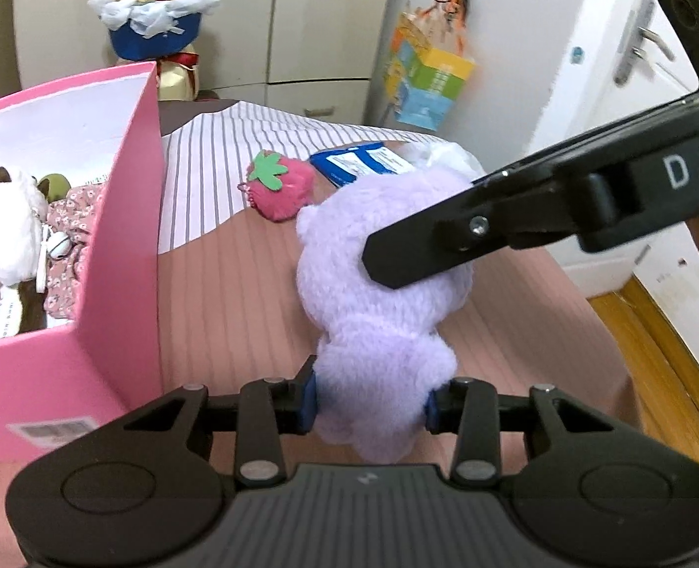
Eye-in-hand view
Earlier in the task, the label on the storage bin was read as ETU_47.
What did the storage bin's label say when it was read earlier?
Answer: ETU_47
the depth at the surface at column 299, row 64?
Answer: 938 mm
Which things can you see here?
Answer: Purple plush, pink box, soft toys, strawberry-shaped item, striped cloth, blue and white packet, colourful bag, door, cabinets
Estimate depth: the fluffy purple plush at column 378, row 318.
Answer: 121 mm
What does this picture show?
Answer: A black gripper is holding a fluffy purple plush toy beside a pink box of soft toys.
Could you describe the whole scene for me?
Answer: A black gripper holds a fluffy light purple plush toy above a brown surface partly covered by a striped cloth. A pink box with soft toys inside stands on the left, and a red strawberry-shaped item and a blue and white packet lie further back. Behind them are pale cabinets, a colourful bag and a white door above a wooden floor.
